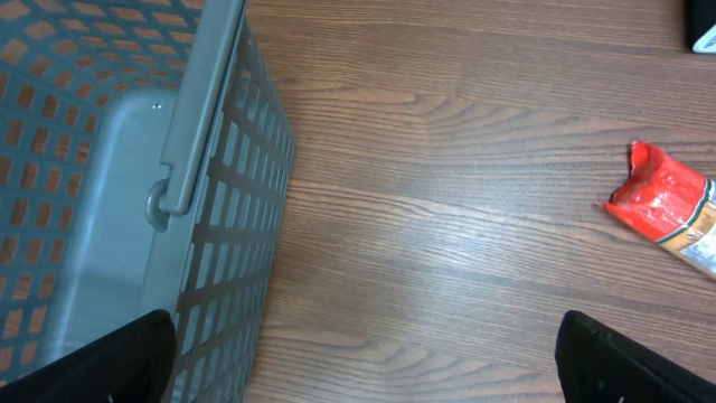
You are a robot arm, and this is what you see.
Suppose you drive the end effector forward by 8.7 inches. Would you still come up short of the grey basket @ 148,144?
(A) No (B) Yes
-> (B) Yes
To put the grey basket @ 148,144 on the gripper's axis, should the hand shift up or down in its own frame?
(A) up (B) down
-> (B) down
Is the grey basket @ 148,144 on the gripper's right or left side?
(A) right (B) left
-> (B) left
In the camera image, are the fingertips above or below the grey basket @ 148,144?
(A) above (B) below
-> (B) below
